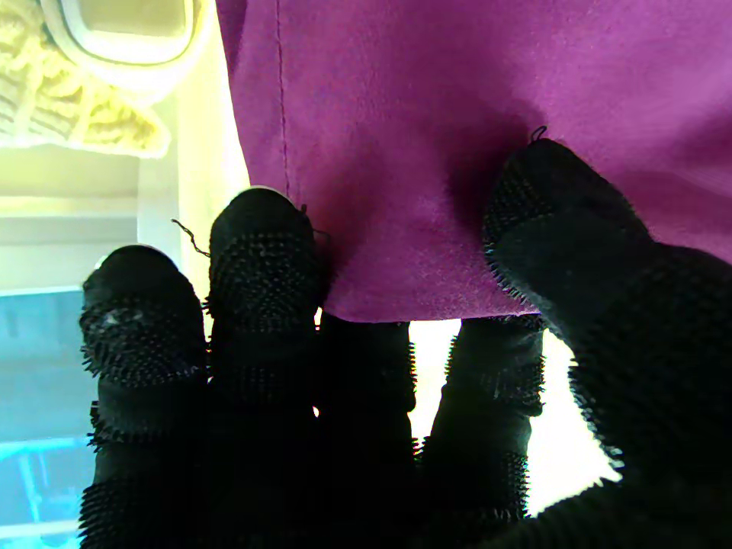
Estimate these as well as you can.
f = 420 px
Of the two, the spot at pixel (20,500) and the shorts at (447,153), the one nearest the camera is the shorts at (447,153).
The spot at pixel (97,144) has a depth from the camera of 0.349m.
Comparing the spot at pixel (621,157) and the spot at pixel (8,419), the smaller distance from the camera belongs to the spot at pixel (621,157).
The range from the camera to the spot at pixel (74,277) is 0.332m.
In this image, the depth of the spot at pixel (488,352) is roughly 0.117m.
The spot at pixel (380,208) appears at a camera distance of 0.100m.
